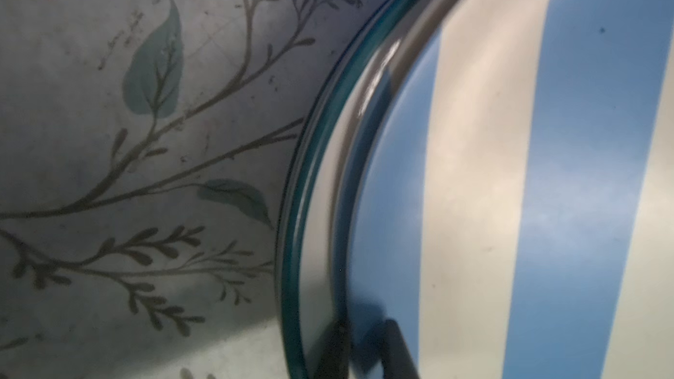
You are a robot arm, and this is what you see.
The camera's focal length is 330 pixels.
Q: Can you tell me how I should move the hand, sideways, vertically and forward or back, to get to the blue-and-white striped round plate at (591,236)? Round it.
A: 7 cm to the right / 2 cm up / 2 cm forward
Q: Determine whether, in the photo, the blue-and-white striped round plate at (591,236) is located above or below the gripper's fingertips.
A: above
